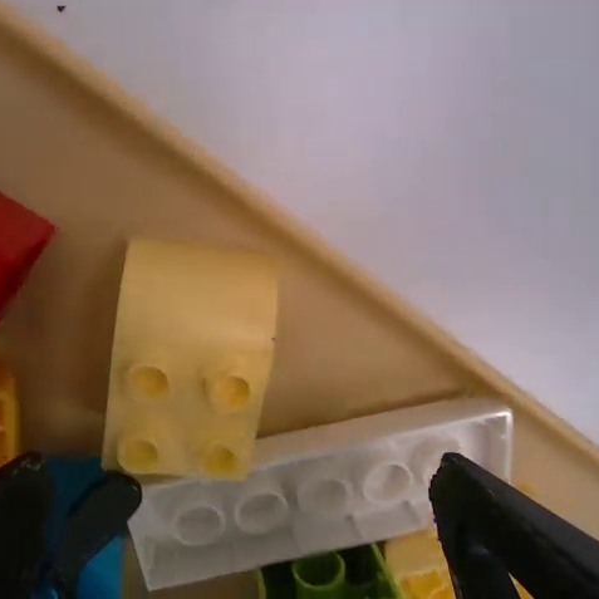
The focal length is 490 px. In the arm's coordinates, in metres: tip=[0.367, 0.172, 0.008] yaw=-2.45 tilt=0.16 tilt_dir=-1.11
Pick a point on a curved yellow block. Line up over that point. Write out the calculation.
Curved yellow block: pixel (191, 362)
Going straight down, the gripper lands at: (238, 449)
Error right in the picture ≈ -0.009 m
Error up in the picture ≈ 0.020 m
Picture right, in the arm's axes = (cos(yaw), sin(yaw)) = (cos(-2.45), sin(-2.45)) = (-0.770, -0.638)
Picture up, in the arm's axes = (-sin(yaw), cos(yaw)) = (0.638, -0.770)
Move = error right × picture right + error up × picture up = -0.009 × (-0.770, -0.638) + 0.020 × (0.638, -0.770) = (0.020, -0.010) m
New position = tip + move = (0.367, 0.172) + (0.020, -0.010) = (0.387, 0.162) m
Distance to move = √(0.020² + (-0.010)²) = 0.022 m
Lined up before moving (within 0.02 m)? 0.022 ≥ 0.02, so no
